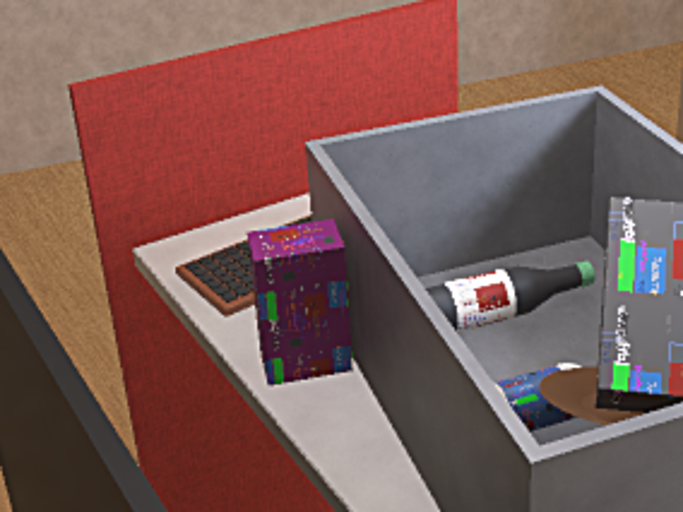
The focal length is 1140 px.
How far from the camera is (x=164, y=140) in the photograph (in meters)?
1.69

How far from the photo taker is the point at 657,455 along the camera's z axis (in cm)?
90.5

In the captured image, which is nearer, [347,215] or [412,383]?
[412,383]

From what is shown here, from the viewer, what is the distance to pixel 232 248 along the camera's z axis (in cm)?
154.9

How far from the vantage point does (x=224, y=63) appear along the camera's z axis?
1681mm

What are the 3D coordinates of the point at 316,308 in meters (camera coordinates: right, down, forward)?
(-0.027, 0.058, 1.277)

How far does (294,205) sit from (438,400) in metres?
0.67

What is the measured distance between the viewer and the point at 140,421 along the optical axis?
1.90 meters

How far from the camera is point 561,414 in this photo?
1193mm

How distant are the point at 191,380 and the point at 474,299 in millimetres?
711

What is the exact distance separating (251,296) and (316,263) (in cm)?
22.7

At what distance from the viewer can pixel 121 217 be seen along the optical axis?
1712mm

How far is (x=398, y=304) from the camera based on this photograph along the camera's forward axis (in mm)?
1118

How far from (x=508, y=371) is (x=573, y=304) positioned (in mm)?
160

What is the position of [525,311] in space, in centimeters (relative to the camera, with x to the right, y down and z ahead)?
(22.2, 6.7, 137.4)

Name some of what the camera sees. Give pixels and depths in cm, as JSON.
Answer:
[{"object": "box", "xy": [672, 304], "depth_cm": 107.5}, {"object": "bottle", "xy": [506, 294], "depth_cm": 135.5}]
